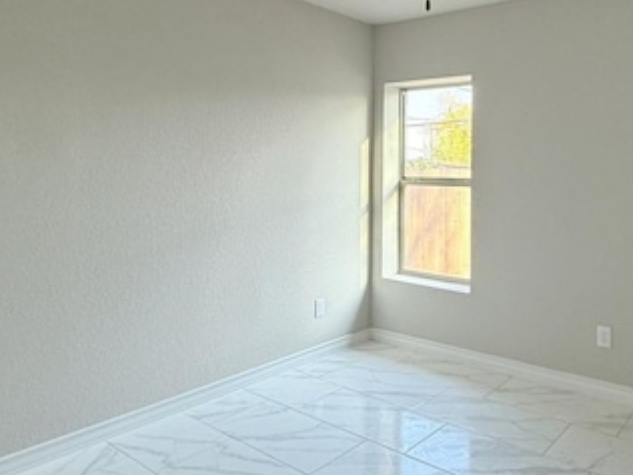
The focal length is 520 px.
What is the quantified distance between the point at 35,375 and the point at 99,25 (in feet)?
5.37

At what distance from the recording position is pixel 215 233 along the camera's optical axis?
3249 mm

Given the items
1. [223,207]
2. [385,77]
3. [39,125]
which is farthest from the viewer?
[385,77]

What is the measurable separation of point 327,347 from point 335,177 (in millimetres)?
1224

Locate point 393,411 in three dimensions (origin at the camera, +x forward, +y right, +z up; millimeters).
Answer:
(2958, 454, -920)

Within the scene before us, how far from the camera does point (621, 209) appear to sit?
2.72 meters

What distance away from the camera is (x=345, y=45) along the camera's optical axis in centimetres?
377

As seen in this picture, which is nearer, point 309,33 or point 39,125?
point 39,125

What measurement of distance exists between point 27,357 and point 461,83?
2.93m

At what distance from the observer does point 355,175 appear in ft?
13.1

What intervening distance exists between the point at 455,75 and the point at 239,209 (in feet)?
5.64

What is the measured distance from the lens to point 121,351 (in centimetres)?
298

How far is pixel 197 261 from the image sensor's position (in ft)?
10.5

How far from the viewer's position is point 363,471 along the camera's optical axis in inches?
96.2

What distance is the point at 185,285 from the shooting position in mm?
3160

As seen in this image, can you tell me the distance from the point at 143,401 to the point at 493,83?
275 centimetres

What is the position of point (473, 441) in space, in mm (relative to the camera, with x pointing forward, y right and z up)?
(2580, 787, -973)

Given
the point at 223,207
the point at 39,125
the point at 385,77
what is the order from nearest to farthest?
the point at 39,125 → the point at 223,207 → the point at 385,77

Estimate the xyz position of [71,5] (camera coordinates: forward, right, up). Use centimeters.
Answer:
(261, -112, 112)

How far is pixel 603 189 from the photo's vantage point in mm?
2776

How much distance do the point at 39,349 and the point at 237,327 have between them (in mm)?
1010

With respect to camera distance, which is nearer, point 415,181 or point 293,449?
point 293,449

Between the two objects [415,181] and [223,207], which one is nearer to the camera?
[223,207]
